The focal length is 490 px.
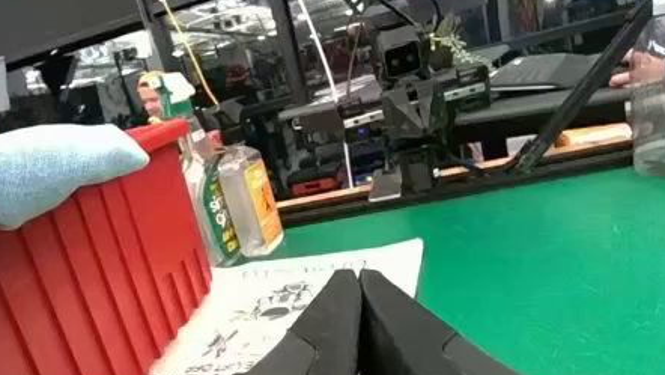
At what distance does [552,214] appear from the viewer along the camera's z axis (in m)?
0.606

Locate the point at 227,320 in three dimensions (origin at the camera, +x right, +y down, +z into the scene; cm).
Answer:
(-11.1, 14.0, 50.3)

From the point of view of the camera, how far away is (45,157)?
244 mm

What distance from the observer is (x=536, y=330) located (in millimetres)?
392

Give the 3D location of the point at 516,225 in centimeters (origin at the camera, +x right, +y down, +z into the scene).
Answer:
(22.0, 4.6, 59.7)

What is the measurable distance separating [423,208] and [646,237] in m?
0.292

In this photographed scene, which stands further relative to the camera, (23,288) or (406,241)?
(406,241)

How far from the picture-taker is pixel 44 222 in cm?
32.3

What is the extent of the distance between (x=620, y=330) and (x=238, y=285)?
0.393 meters

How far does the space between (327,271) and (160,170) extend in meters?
0.220

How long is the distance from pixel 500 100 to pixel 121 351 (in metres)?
0.893

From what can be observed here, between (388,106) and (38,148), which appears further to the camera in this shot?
(388,106)

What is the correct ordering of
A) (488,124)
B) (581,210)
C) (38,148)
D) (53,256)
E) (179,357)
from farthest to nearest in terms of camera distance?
1. (488,124)
2. (581,210)
3. (179,357)
4. (53,256)
5. (38,148)

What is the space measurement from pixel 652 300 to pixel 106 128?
42.8 cm

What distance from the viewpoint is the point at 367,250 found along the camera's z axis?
62.5 centimetres

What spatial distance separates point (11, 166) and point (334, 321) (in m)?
0.221

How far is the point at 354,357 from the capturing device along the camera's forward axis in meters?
0.069

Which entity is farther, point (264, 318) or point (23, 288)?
point (264, 318)

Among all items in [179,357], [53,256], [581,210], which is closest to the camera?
[53,256]

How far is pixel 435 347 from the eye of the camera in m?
0.070

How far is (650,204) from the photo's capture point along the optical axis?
571 millimetres

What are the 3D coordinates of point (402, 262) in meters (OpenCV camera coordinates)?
(0.080, 0.088, 0.570)

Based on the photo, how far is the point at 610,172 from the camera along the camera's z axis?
2.295 feet
